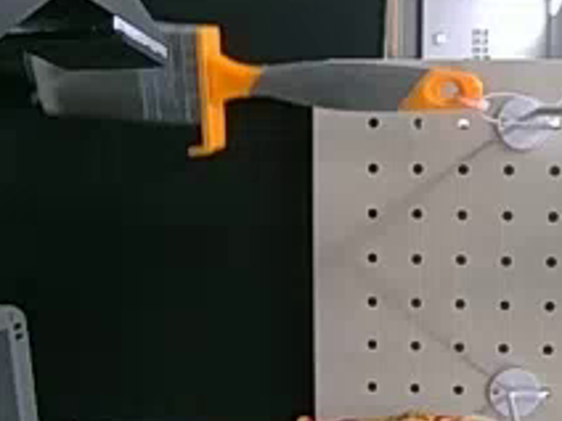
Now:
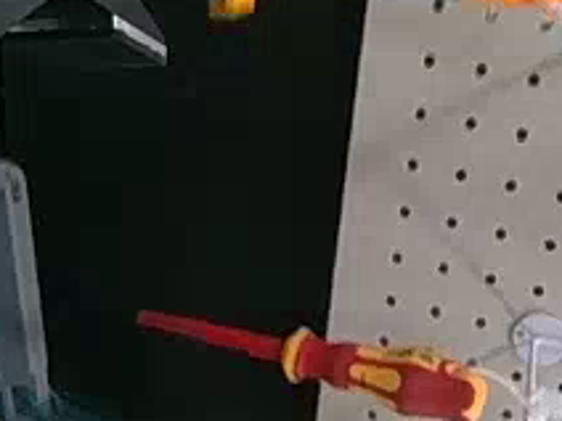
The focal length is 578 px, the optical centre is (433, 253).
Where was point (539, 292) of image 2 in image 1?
[504, 349]
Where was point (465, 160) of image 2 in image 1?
[418, 245]
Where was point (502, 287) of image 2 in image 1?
[471, 352]
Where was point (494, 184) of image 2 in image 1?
[446, 261]
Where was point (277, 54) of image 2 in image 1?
[236, 184]
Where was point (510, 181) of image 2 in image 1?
[459, 256]
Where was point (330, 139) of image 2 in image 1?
[293, 249]
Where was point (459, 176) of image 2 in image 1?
[415, 260]
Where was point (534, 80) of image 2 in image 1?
[463, 170]
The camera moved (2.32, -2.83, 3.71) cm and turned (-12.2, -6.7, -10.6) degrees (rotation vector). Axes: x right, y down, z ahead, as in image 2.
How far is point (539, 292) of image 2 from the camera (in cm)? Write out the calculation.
Match in image 1: (504, 349)
Lens distortion: small
Corrected for the turn = (504, 349) rotated by (12.2, 6.7, 10.6) degrees = (564, 244)
Parallax in y = 244 - 292 = -48 px
Pixels from centre = 244 - 253 = -9 px
Depth = (focal length · move down - pixels from centre · move ahead) / parallax = (578 · (-2.83) - (-9) · 3.71) / (-48) = (-1635.74 - (-33.39)) / (-48) = -1602.35 / (-48) = 33.4 cm
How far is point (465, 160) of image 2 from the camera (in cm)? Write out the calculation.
Match in image 1: (418, 245)
Lens distortion: small
Corrected for the turn = (418, 245) rotated by (12.2, 6.7, 10.6) degrees = (500, 124)
Parallax in y = 124 - 160 = -36 px
Pixels from centre = 124 - 253 = -129 px
Depth = (focal length · move down - pixels from centre · move ahead) / parallax = (578 · (-2.83) - (-129) · 3.71) / (-36) = (-1635.74 - (-478.59)) / (-36) = -1157.15 / (-36) = 32.1 cm
